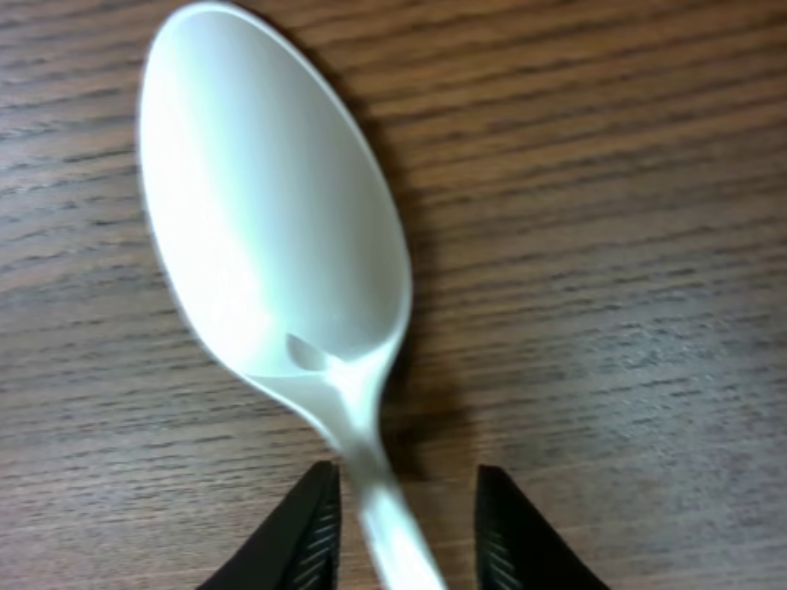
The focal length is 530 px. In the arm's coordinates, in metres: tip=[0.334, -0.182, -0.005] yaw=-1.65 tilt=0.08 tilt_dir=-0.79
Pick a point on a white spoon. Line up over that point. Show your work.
White spoon: at (274, 222)
Going straight down, the gripper lands at: (405, 482)
Error right in the image ≈ -0.020 m
Error up in the image ≈ 0.048 m
Image right, in the arm's axes = (cos(yaw), sin(yaw)) = (cos(-1.65), sin(-1.65)) = (-0.079, -0.997)
Image up, in the arm's axes = (-sin(yaw), cos(yaw)) = (0.997, -0.079)
Move = error right · image right + error up · image up = -0.020 · (-0.079, -0.997) + 0.048 · (0.997, -0.079) = (0.049, 0.016) m
New position = tip + move = (0.334, -0.182) + (0.049, 0.016) = (0.383, -0.166) m
Distance to move = √(0.049² + 0.016²) = 0.052 m
Lined up to begin with (within 0.02 m)? 0.052 ≥ 0.02, so no
